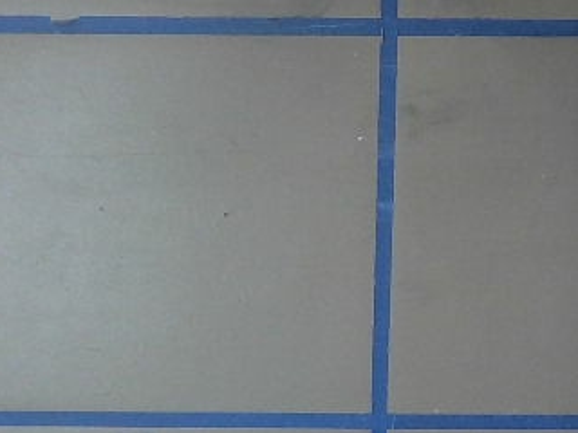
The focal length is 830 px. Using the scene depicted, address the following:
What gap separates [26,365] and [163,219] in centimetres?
12.6

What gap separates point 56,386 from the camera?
0.529m

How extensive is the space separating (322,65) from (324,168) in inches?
2.34

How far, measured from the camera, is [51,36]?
47.2cm

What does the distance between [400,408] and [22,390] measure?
0.752 ft

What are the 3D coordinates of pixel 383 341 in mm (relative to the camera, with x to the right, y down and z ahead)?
(57, 75, 507)

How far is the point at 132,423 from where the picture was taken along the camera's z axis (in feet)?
1.747

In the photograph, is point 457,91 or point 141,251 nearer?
point 457,91

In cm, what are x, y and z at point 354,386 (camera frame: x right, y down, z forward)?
(4.0, 10.3, 51.6)

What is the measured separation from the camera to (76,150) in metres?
0.489

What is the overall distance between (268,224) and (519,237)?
14.7 cm

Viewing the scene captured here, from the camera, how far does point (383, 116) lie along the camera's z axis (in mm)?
471

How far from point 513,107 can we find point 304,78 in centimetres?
12.0

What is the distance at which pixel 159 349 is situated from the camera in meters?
0.518

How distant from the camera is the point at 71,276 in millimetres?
510

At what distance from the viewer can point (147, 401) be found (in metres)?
0.528

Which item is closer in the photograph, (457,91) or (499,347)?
(457,91)

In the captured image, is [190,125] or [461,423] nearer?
[190,125]

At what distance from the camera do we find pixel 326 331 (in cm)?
50.8

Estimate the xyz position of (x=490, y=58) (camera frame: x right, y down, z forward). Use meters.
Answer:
(0.113, -0.089, 0.457)

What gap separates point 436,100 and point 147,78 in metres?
0.164
